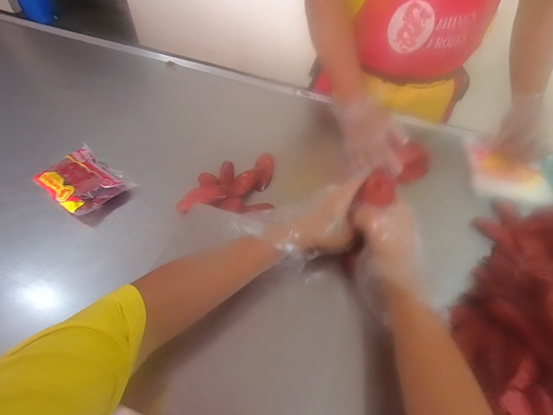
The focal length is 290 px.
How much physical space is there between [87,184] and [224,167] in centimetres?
24.9

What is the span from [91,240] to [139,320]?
0.348 metres

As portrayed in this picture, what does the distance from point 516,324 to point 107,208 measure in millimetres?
689

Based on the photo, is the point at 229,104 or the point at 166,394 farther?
the point at 229,104

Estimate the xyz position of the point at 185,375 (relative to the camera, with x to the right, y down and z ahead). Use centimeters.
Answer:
(-10.9, 20.1, 34.8)

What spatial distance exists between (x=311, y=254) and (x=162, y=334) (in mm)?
180

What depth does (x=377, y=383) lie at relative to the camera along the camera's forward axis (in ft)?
1.132

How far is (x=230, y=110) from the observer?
1.051 metres

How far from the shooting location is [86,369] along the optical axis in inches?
7.69

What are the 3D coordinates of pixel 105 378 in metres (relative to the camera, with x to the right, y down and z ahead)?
(-0.120, 0.120, 0.204)

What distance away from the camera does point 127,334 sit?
0.224 meters

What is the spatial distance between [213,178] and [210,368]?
1.177ft

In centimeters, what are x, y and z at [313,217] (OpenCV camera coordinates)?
(4.6, 1.3, 36.0)

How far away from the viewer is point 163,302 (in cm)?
25.7

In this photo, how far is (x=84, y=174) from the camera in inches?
21.76

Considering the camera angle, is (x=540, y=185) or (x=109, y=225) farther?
(x=540, y=185)

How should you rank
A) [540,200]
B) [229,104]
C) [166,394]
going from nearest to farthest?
[166,394] → [540,200] → [229,104]

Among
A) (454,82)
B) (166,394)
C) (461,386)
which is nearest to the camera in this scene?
(461,386)

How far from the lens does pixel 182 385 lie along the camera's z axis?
13.56 inches

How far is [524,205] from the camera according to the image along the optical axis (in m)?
0.627

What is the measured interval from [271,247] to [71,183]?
431 millimetres

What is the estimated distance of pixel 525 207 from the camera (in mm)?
621
